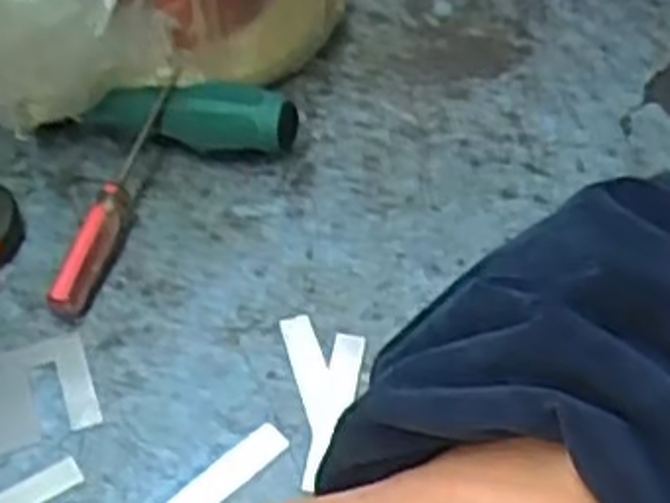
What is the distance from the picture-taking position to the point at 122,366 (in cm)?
40.8

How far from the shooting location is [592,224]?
311 mm

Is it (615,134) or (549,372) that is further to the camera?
(615,134)

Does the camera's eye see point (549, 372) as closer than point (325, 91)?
Yes

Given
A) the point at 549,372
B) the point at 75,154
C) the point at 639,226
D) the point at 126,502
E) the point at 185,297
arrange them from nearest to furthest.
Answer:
the point at 549,372
the point at 639,226
the point at 126,502
the point at 185,297
the point at 75,154

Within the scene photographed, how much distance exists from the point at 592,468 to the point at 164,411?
0.184 metres

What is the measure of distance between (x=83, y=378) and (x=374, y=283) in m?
0.115

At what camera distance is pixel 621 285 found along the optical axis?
0.937 ft

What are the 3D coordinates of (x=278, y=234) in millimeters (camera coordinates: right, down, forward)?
(-23, -7, 452)

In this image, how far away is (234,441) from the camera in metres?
0.387

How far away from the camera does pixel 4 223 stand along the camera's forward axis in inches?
17.26

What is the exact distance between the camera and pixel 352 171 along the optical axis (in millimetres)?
478

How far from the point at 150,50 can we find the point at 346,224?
118 mm

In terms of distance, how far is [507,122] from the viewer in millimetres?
497

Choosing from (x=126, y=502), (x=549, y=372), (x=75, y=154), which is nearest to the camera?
(x=549, y=372)

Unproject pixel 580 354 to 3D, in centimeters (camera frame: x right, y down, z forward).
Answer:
(5.7, 2.4, 26.8)

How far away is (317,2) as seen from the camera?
0.518 meters

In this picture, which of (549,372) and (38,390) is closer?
(549,372)

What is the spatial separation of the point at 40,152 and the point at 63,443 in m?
0.157

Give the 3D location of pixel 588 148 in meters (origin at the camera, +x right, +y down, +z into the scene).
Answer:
(0.108, -0.044, 0.485)

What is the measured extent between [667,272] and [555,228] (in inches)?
1.43

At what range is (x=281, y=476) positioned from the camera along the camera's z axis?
1.249 ft

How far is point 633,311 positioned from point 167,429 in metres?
0.177
